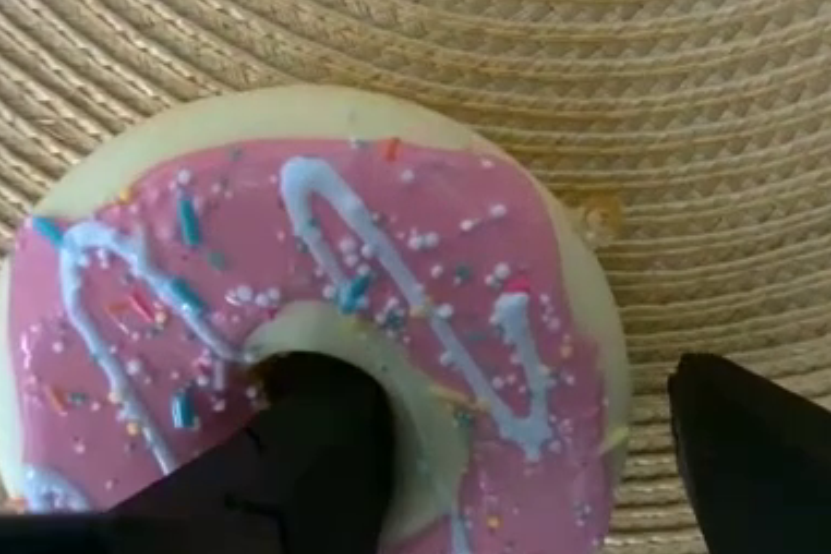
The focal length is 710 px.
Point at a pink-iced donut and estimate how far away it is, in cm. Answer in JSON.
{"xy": [297, 219], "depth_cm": 7.3}
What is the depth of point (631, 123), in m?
0.101
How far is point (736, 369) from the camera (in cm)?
9.6
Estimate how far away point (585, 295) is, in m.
0.081
